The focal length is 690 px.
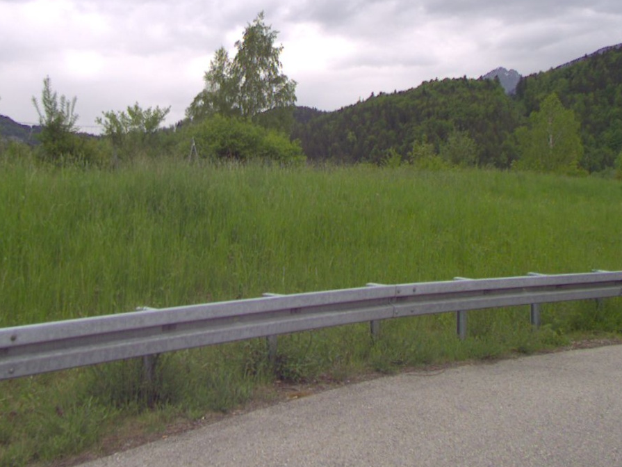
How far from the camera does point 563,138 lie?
64.1m

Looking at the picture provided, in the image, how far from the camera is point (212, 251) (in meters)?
9.20

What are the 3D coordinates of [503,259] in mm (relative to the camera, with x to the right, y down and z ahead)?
(3122, 403, 12268)

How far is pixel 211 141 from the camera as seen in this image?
76.8ft

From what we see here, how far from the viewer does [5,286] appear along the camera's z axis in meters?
6.70

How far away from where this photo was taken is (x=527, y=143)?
65237 millimetres

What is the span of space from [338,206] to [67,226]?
5.47 meters

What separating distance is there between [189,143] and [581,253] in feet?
45.4

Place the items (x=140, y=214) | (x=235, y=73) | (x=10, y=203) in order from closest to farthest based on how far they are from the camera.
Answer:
(x=10, y=203) < (x=140, y=214) < (x=235, y=73)

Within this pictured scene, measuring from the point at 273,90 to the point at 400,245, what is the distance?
34.7 m

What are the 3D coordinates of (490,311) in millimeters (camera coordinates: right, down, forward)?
(1916, 814, 8109)

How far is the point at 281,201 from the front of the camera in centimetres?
1215

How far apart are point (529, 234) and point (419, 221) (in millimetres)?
2336

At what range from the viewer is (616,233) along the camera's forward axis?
16.3 metres

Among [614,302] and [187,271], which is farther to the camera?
[614,302]

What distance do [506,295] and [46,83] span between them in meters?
12.4

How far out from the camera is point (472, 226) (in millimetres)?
13598

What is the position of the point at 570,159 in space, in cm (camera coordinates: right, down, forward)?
(2129, -615, 6267)

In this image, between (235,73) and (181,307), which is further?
(235,73)

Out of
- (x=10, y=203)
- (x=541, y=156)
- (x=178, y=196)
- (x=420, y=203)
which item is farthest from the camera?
(x=541, y=156)

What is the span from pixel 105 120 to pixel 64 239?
996cm

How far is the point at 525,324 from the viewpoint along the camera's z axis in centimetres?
846

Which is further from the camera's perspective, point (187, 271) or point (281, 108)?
point (281, 108)
